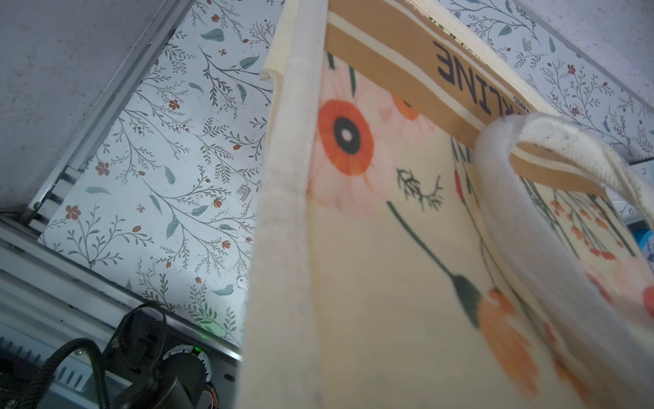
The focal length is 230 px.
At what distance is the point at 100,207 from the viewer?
0.986 feet

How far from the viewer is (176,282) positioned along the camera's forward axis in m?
0.308

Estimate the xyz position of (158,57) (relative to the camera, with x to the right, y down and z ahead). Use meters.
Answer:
(-0.220, -0.193, 0.324)

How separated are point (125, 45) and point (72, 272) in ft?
1.026

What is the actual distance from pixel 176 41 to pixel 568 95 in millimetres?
673

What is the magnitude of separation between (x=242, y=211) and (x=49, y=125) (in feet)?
0.903

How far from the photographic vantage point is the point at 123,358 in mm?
279

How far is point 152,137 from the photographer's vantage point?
316 millimetres

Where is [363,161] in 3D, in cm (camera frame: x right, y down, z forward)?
(1.6, -1.2, 7.3)

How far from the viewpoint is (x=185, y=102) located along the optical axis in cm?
32.5

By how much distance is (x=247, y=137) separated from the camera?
334 millimetres

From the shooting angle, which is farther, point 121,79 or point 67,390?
point 121,79

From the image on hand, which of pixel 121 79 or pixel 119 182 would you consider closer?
pixel 119 182

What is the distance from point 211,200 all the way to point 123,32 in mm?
270

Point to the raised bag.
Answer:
(389, 283)

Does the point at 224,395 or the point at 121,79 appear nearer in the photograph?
the point at 224,395

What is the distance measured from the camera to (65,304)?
0.288 metres

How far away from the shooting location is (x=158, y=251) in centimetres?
30.7
